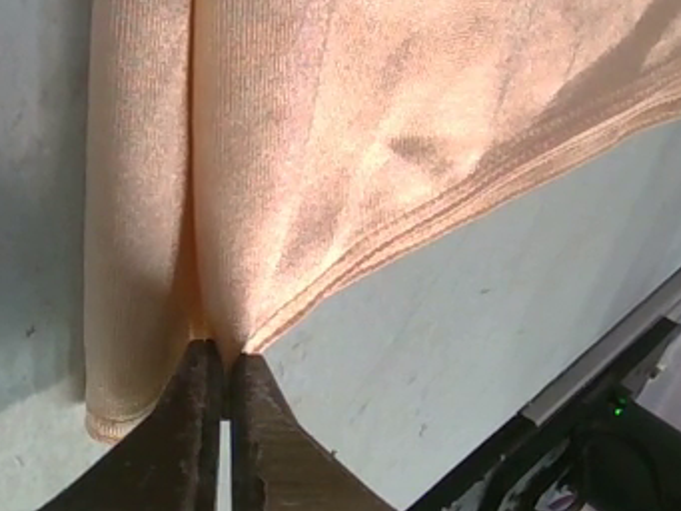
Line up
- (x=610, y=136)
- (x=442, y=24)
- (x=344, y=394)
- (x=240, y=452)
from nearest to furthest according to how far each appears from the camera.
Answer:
(x=240, y=452) < (x=442, y=24) < (x=344, y=394) < (x=610, y=136)

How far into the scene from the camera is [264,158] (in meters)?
0.130

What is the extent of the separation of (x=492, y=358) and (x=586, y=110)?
11.1cm

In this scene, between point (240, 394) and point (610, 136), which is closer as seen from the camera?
point (240, 394)

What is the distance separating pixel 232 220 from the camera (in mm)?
131

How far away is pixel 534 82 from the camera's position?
208mm

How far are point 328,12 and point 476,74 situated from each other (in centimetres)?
6.0

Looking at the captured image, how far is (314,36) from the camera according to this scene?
5.12 inches

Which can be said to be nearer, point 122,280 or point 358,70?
point 122,280

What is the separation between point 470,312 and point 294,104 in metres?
0.158

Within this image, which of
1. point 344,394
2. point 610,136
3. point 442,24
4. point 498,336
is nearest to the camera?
point 442,24

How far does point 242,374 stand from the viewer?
0.128m

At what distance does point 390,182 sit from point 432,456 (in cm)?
17.8

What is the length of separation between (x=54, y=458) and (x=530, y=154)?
14.2 cm

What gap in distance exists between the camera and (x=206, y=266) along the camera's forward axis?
13.5cm

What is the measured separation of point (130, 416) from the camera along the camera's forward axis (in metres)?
0.144

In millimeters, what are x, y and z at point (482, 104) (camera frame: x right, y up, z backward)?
(30, 33, -193)

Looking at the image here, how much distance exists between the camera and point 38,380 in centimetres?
13.0

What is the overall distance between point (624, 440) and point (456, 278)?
273mm

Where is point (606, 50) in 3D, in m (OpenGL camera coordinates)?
(0.068, 0.053, -0.232)

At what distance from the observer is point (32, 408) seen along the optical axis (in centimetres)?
13.3

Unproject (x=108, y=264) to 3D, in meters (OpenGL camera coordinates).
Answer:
(-0.034, -0.001, -0.124)

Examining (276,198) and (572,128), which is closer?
(276,198)
